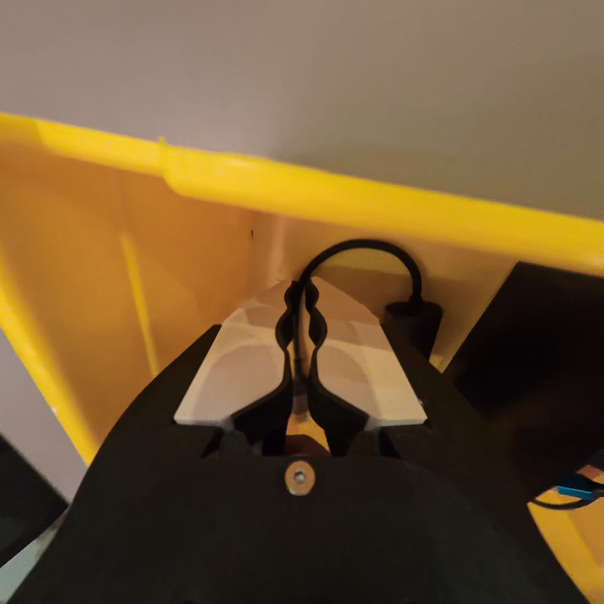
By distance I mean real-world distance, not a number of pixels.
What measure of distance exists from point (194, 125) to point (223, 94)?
19 mm

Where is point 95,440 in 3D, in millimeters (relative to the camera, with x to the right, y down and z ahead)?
(-58, 39, 71)

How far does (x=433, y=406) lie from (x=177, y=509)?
0.06m

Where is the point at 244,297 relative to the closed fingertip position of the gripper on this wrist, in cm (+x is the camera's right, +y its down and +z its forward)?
(-3.5, 0.8, 1.0)

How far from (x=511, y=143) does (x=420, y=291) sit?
0.230 ft

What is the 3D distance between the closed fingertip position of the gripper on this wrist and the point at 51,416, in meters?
0.37

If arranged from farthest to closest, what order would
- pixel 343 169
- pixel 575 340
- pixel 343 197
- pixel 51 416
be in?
pixel 51 416 → pixel 343 169 → pixel 575 340 → pixel 343 197

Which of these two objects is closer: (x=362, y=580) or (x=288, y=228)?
(x=362, y=580)

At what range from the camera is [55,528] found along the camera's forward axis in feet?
10.83

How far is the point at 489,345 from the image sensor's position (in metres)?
0.12

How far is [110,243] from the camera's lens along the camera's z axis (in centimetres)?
5.7

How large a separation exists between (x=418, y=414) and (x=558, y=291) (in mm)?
81

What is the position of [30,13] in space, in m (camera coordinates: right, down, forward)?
(-0.111, -0.119, 0.104)

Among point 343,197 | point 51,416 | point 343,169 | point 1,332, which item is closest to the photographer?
point 343,197

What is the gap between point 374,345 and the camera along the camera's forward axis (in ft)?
0.28

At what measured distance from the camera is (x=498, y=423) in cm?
10.8

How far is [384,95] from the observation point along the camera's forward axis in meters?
0.10

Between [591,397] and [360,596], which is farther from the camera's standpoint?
[591,397]

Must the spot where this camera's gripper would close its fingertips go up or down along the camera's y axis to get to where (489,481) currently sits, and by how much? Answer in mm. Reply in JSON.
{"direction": "down", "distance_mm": 47}

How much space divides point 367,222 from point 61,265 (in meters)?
0.06

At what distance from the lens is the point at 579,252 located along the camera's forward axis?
0.03 meters

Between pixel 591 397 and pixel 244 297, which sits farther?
pixel 244 297

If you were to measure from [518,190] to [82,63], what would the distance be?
0.20 m

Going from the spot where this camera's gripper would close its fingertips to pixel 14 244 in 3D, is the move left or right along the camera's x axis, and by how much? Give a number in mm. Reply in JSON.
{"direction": "left", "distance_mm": 47}

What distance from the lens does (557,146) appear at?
0.10 metres

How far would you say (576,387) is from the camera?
8.2 cm

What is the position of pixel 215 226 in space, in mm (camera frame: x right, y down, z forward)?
(-33, -29, 97)
